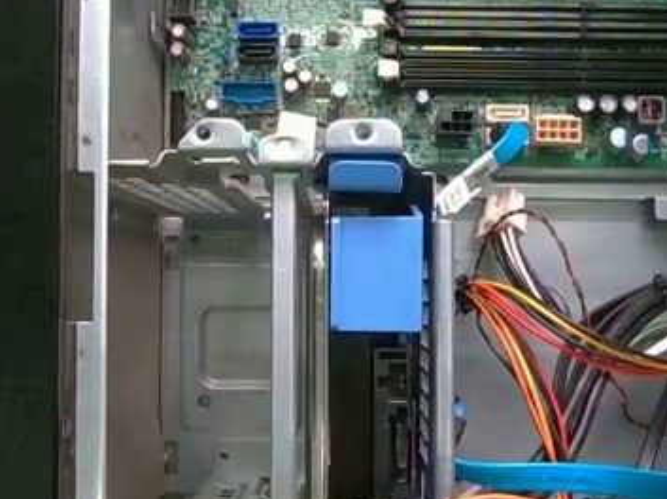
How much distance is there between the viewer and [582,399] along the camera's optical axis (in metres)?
0.260

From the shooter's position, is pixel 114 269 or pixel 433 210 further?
pixel 114 269

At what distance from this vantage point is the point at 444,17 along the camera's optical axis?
0.306 meters

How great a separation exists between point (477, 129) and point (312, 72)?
7.2 cm

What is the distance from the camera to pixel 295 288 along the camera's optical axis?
17.3 cm

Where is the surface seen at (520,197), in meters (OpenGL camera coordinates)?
(0.078, 0.022, -0.310)

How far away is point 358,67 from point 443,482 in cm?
18.9

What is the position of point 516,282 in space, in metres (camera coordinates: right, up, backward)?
(0.072, -0.013, -0.294)

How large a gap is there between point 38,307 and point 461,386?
20.6 cm

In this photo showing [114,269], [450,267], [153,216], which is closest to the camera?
[450,267]

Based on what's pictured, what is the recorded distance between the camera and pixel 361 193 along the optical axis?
0.565ft

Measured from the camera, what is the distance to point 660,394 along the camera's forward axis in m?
0.313

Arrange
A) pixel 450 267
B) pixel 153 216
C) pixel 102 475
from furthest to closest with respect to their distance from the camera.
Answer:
pixel 153 216 > pixel 450 267 > pixel 102 475

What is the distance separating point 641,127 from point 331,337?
0.199m

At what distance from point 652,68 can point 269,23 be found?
15.8 cm

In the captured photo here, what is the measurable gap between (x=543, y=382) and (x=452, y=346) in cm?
8.5

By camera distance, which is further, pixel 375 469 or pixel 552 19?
pixel 552 19

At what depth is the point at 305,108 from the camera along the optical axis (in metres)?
0.310

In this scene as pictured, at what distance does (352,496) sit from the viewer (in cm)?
17.1

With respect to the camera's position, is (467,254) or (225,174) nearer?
(225,174)

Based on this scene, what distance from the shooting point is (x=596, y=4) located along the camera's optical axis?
30.7 cm

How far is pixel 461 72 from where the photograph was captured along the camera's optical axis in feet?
0.998

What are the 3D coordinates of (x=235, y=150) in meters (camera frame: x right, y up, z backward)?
(-0.022, 0.022, -0.170)
